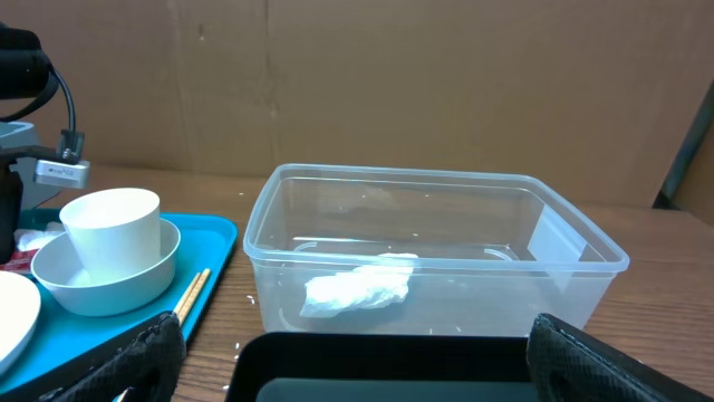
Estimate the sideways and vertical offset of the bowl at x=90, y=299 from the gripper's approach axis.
left 23cm and down 14cm
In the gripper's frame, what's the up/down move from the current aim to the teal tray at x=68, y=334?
down 16cm
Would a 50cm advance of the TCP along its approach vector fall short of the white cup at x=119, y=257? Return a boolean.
false
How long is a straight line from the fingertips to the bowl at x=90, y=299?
32cm
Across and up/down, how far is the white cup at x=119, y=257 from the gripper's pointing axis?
left 21cm and down 11cm
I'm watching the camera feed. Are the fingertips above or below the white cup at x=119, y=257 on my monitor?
below
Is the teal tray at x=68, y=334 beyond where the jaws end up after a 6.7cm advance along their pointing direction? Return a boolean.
true
